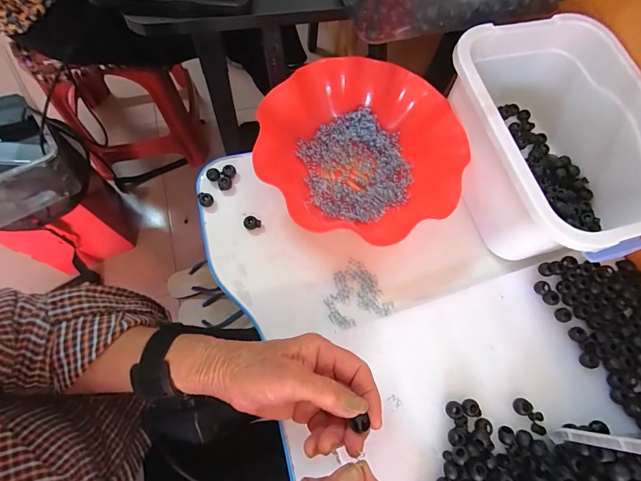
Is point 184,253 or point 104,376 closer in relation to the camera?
point 104,376

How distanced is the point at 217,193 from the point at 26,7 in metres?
0.53

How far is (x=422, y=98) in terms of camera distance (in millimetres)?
410

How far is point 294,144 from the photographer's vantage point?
42.3 centimetres

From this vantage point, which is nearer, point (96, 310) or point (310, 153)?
point (96, 310)

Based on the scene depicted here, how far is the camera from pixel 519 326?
371mm

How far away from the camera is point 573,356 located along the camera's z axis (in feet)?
1.19

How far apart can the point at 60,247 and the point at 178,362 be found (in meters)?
0.79

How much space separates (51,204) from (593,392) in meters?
0.92

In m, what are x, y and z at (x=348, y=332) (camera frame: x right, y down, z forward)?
(0.029, 0.095, 0.362)

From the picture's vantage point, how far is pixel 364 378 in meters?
0.28

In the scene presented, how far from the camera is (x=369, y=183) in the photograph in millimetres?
424

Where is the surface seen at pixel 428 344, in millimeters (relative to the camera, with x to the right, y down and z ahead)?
(110, 106, 354)

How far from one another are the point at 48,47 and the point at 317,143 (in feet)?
2.35

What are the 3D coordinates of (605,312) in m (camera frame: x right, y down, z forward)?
(0.309, 0.078, 0.376)

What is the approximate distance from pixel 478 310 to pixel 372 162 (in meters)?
0.21

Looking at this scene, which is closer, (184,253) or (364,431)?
(364,431)

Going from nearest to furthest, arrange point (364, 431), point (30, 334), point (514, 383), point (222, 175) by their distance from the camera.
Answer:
point (364, 431)
point (30, 334)
point (514, 383)
point (222, 175)

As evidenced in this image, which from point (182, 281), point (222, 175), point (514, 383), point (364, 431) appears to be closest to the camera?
point (364, 431)

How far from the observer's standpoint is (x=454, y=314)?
368 mm

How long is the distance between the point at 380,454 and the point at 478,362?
132mm

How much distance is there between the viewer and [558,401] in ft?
1.14

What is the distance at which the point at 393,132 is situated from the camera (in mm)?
437
